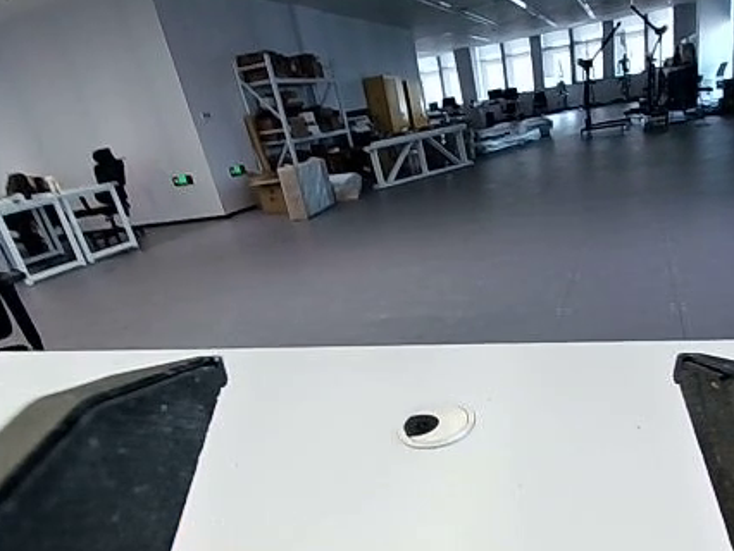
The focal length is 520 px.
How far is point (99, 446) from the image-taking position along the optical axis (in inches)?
2.70

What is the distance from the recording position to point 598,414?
0.33 m

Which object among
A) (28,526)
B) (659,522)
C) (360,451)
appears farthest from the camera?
(360,451)

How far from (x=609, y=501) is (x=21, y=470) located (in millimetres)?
280

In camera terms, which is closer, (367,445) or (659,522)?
(659,522)

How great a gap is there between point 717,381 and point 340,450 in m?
0.32

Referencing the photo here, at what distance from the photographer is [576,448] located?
307mm

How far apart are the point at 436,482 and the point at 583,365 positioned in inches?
6.56

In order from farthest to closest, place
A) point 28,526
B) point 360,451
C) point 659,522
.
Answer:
point 360,451, point 659,522, point 28,526

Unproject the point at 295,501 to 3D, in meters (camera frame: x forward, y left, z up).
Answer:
(0.326, 0.046, -0.144)

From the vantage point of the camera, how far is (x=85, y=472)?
0.07 m

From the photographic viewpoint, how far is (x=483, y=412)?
0.37 m

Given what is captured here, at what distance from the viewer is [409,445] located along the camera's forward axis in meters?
0.35

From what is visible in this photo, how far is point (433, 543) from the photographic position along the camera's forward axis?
26.4 cm

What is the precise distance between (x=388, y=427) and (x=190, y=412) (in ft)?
1.01

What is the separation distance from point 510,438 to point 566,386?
0.07 m

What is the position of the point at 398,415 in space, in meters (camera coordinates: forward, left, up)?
(0.393, -0.024, -0.108)

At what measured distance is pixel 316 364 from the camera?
20.36 inches

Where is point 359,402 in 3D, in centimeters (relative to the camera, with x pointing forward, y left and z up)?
(42.7, 0.6, -10.4)

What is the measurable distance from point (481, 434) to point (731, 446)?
0.29m

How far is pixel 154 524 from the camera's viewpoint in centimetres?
7.5
